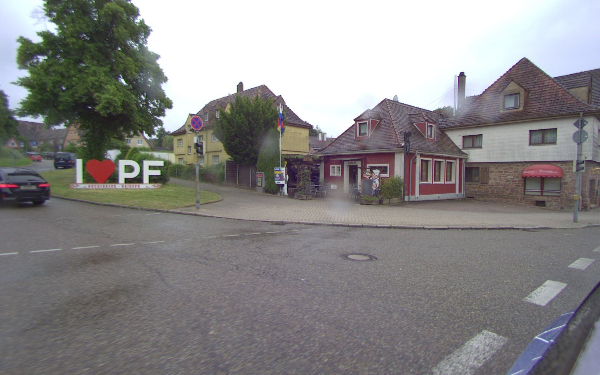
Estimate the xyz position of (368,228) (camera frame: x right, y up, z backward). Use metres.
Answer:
(2.47, -1.48, -10.59)

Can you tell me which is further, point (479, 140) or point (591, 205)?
point (479, 140)

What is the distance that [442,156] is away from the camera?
75.7ft

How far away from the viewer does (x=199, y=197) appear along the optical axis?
16365 mm

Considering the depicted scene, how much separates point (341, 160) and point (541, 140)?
14143mm

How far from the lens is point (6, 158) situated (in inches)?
1540

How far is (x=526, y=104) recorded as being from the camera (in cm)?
2300

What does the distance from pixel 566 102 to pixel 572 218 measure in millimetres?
10440

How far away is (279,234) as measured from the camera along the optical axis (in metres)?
8.98

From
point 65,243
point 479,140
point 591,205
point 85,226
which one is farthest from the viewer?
point 479,140

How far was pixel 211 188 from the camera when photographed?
22029mm

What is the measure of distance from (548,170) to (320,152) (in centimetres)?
1567

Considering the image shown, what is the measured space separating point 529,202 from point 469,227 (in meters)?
14.9

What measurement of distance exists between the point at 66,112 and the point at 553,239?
2765 cm

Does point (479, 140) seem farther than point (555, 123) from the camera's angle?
Yes

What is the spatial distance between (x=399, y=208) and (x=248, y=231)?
941 centimetres

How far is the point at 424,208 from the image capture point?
16.3 m

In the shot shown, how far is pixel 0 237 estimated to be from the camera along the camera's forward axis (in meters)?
7.42

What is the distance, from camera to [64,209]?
490 inches

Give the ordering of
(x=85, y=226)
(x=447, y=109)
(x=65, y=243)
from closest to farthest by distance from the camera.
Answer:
(x=65, y=243)
(x=85, y=226)
(x=447, y=109)

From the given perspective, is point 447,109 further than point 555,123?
Yes

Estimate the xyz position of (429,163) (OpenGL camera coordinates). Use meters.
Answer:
(9.60, 1.44, -22.34)

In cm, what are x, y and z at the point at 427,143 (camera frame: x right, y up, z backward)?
(946, 280, -2224)
